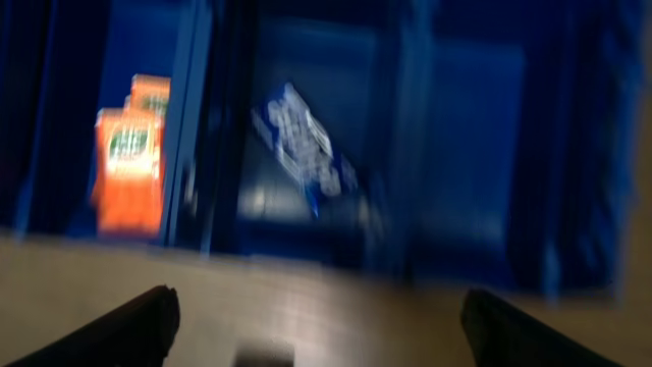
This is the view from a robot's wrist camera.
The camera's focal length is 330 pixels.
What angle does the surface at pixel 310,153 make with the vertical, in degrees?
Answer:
roughly 82°
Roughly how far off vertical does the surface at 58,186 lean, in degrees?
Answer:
roughly 9°
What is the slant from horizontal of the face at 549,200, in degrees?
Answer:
roughly 89°
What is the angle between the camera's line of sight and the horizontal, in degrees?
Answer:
roughly 86°
